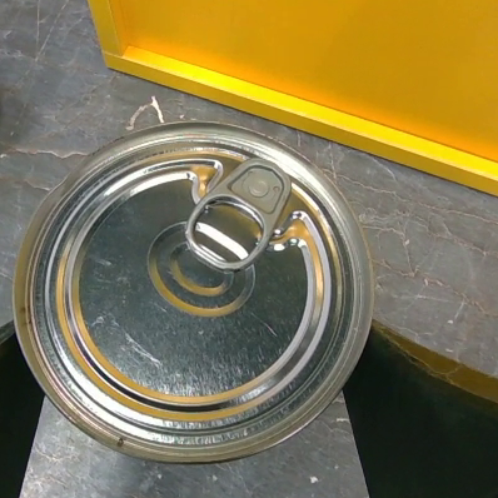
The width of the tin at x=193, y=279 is eight centimetres.
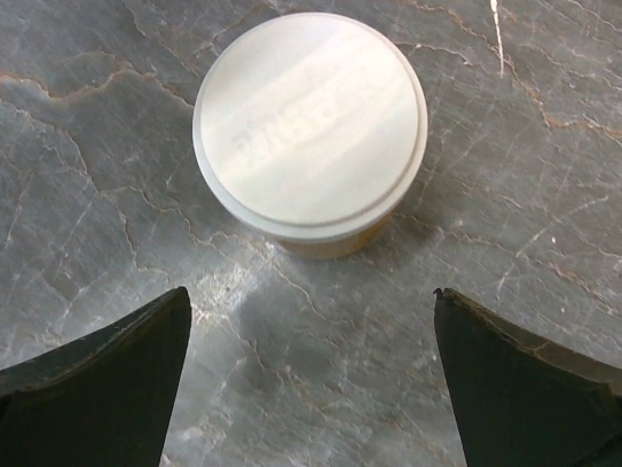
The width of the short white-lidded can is six centimetres.
